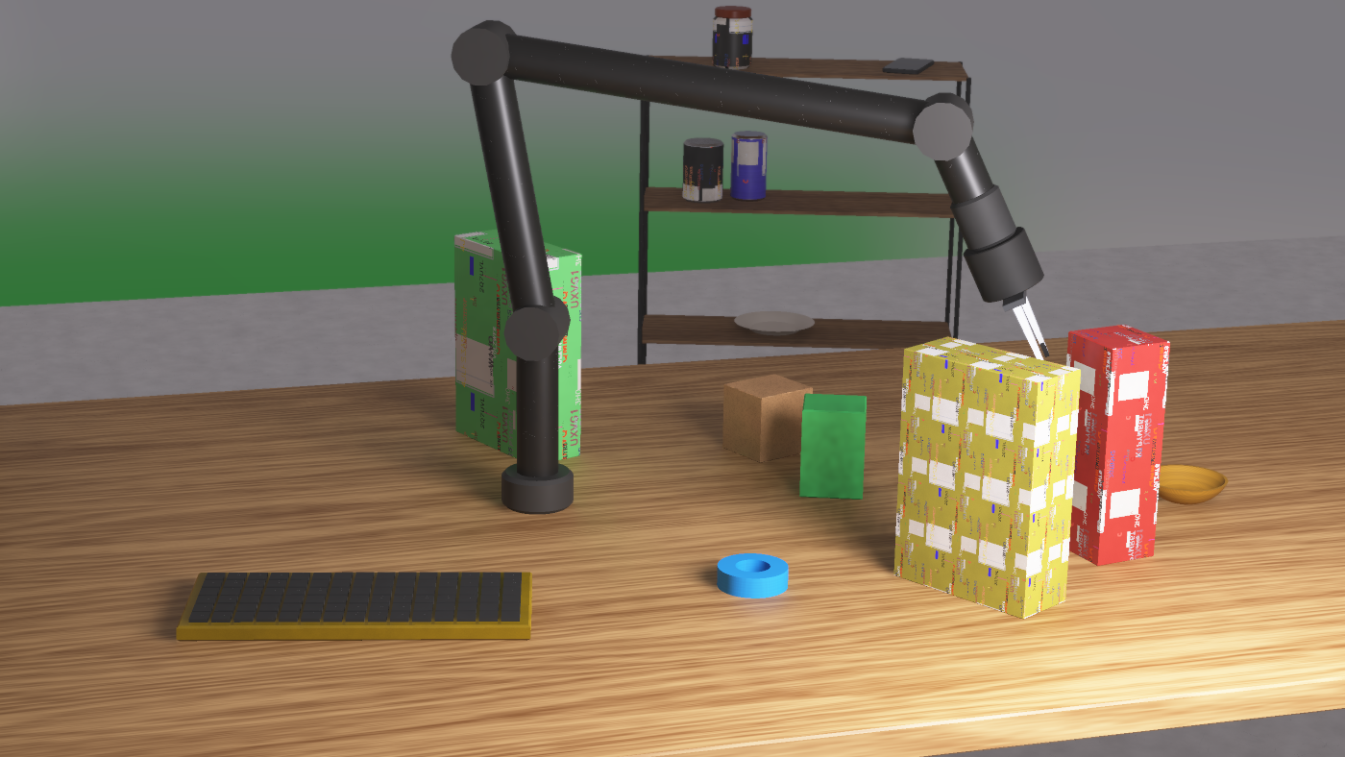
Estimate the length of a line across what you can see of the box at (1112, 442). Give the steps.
Actual size ≈ 22.5 cm
Edge pixels: (1104, 563), (1120, 325)
Size in pixels = √((1120 − 1104)² + (563 − 325)²) = 239 px
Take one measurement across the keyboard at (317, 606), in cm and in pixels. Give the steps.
Actual size ≈ 29.9 cm
Edge pixels: (185, 607), (531, 605)
Size in pixels = √((531 − 185)² + (607 − 605)²) = 346 px
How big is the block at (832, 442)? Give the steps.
Actual size ≈ 10.4 cm
Edge pixels: (830, 498), (835, 395)
Size in pixels = √((835 − 830)² + (498 − 395)²) = 103 px
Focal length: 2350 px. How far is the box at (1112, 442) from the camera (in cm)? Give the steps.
Depth = focal length × actual size ÷ size in pixels = 2350 × 22.5 ÷ 239 = 221.2 cm
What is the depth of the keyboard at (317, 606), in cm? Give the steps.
Depth = focal length × actual size ÷ size in pixels = 2350 × 29.9 ÷ 346 = 203.1 cm
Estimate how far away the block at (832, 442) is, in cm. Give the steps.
Depth = focal length × actual size ÷ size in pixels = 2350 × 10.4 ÷ 103 = 237.3 cm
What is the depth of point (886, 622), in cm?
207.3
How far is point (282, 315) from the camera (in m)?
6.472
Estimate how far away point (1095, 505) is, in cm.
220.6
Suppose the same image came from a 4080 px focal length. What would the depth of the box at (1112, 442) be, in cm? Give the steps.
Depth = focal length × actual size ÷ size in pixels = 4080 × 22.5 ÷ 239 = 384.1 cm
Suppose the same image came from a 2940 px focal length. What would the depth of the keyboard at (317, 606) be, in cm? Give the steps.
Depth = focal length × actual size ÷ size in pixels = 2940 × 29.9 ÷ 346 = 254.1 cm
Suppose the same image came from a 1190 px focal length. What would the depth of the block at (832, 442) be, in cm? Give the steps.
Depth = focal length × actual size ÷ size in pixels = 1190 × 10.4 ÷ 103 = 120.2 cm
